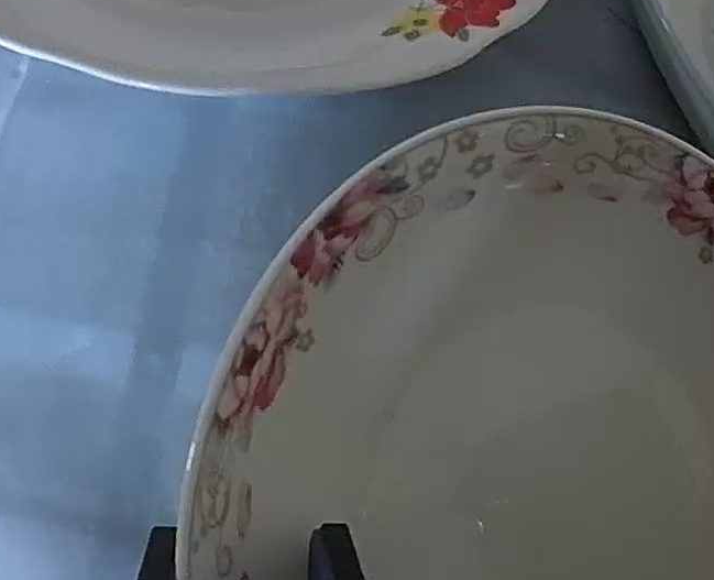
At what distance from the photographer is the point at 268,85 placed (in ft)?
0.412

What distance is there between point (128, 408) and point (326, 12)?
10.8cm

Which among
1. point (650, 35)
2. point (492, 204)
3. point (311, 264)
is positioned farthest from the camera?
point (650, 35)

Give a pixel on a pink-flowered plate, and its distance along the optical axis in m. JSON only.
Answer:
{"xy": [545, 407], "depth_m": 0.149}

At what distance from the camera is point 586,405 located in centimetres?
15.2

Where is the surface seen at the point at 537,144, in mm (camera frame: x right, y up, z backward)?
(39, 32, -141)

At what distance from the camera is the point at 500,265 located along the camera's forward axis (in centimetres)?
15.0

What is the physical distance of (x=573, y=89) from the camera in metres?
0.179

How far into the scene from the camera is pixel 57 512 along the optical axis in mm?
122

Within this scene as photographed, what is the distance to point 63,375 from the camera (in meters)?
0.130

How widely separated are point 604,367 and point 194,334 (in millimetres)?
96

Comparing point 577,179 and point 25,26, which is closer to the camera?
point 25,26

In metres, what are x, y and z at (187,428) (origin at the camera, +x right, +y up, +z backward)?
(-0.034, -0.028, -0.133)

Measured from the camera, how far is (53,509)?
12.2 cm

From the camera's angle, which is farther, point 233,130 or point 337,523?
point 233,130

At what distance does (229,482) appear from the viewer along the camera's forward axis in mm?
110

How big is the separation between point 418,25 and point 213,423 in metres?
0.100

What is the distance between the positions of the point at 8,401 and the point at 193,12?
0.338 feet
